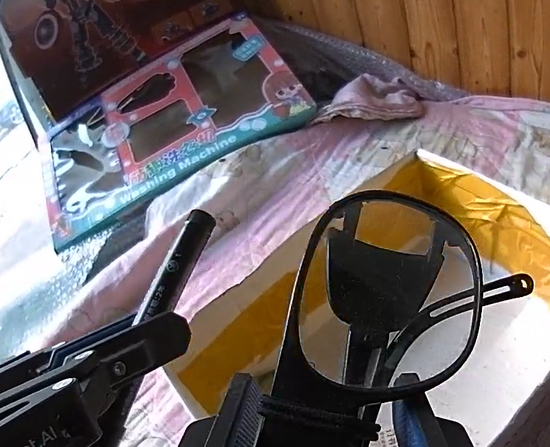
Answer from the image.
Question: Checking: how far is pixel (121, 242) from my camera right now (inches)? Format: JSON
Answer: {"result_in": 23.7}

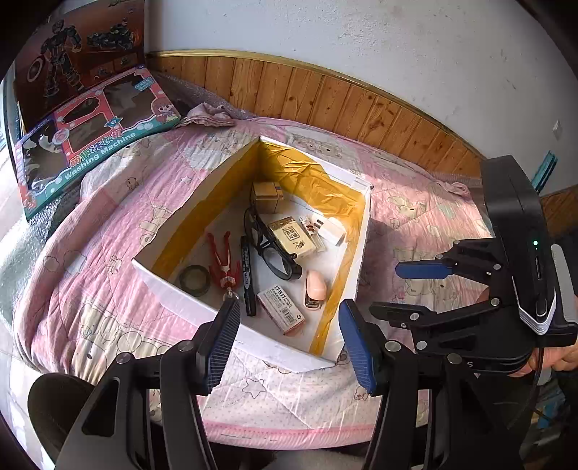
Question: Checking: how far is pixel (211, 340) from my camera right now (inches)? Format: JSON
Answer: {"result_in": 3.2}

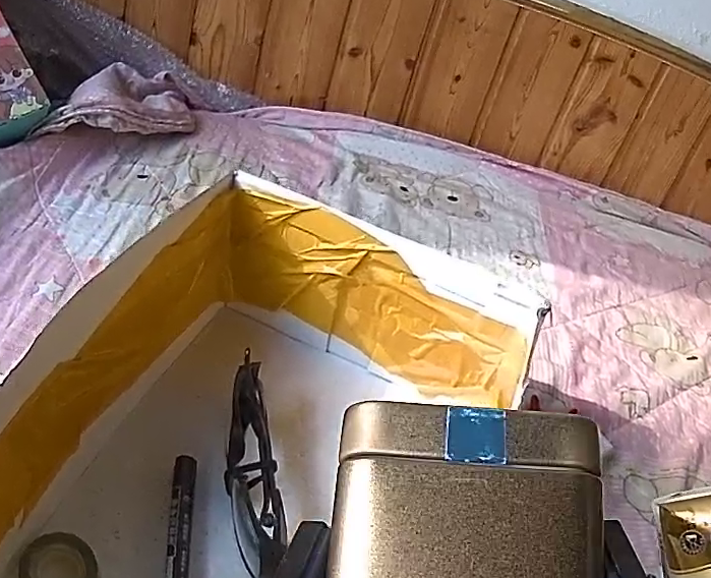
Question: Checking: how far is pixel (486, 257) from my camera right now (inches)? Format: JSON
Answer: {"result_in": 24.0}

